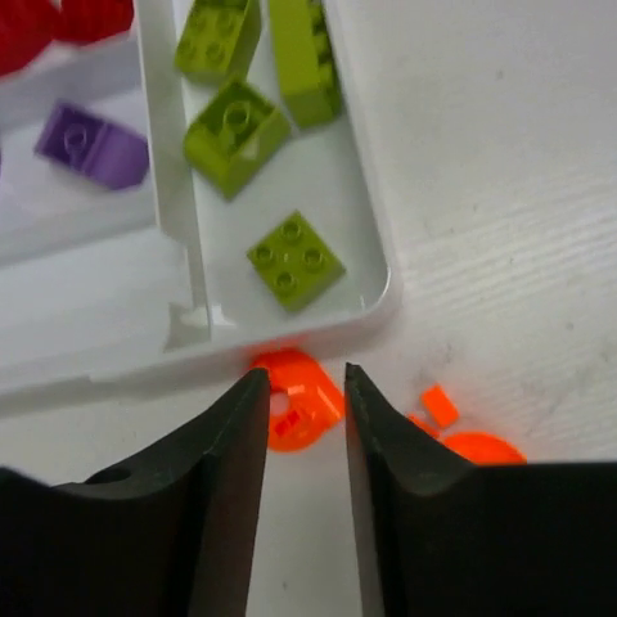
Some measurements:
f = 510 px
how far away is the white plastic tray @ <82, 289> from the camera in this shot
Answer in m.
The camera is 0.269 m from the white plastic tray @ <82, 289>.
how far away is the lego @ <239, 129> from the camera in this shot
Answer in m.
The camera is 0.236 m from the lego @ <239, 129>.
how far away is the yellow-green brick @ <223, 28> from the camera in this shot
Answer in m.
The camera is 0.244 m from the yellow-green brick @ <223, 28>.
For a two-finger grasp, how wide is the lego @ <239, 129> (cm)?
4.5 cm
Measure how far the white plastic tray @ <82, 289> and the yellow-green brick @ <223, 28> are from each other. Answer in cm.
Best guess: 15.0 cm.
